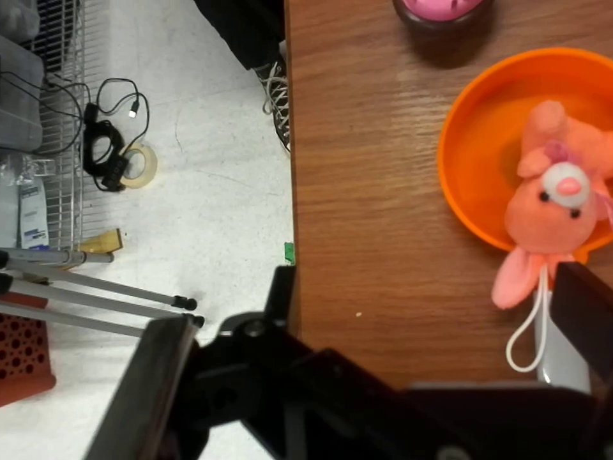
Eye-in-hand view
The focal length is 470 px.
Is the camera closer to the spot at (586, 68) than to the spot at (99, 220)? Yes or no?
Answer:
yes
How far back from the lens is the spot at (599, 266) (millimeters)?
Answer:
209
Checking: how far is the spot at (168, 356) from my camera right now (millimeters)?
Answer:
104
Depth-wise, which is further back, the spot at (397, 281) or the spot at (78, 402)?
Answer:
spot at (78, 402)
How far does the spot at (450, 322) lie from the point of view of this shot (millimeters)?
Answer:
231
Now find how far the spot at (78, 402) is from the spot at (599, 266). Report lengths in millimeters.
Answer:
1314
